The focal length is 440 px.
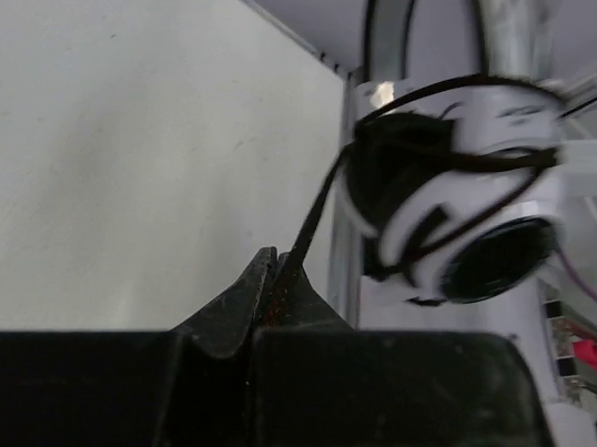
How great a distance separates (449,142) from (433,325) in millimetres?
414

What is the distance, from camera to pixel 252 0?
0.626 meters

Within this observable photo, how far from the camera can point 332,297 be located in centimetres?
48.1

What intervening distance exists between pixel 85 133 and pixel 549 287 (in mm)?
890

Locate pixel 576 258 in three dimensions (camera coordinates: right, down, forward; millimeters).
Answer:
(541, 69, 847)

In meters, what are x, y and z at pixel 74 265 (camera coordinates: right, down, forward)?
(-0.166, 0.031, 0.321)

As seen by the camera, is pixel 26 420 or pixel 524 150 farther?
pixel 524 150

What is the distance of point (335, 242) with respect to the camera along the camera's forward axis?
0.528 m

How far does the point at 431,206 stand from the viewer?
231 mm

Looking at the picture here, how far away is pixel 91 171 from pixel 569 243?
0.823 metres

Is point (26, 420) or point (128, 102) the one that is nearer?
point (26, 420)

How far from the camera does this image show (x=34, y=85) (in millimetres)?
350

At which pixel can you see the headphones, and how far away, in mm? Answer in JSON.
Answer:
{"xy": [452, 213], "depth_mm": 225}

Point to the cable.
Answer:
(316, 213)

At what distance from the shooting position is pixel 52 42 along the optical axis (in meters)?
0.375

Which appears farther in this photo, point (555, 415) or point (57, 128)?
point (555, 415)

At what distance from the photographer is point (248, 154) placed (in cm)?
47.8

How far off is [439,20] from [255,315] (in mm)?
692

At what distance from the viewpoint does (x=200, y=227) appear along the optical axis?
404 millimetres
